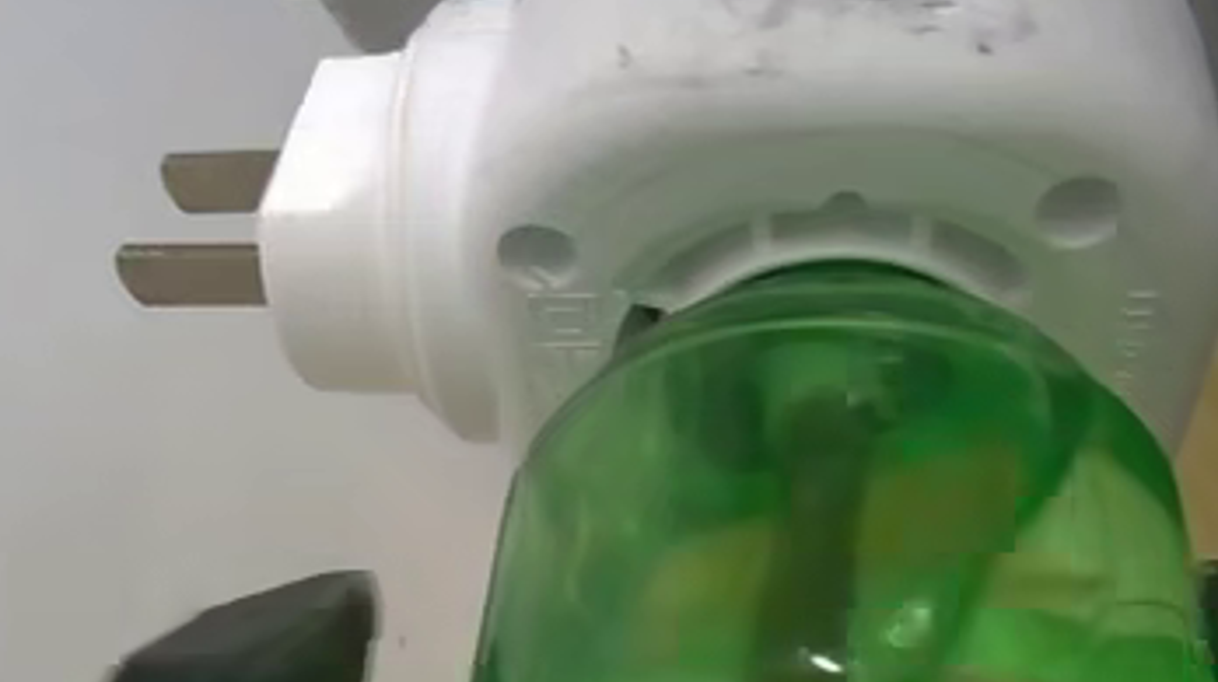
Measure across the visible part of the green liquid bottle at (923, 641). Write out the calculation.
True span ≈ 4.5 cm
Opposite edges: (481, 641), (1202, 641)
Apparent span = 1202 - 481 = 721 px
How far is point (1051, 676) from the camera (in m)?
0.079
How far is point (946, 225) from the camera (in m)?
0.095
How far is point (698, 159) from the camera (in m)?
0.090
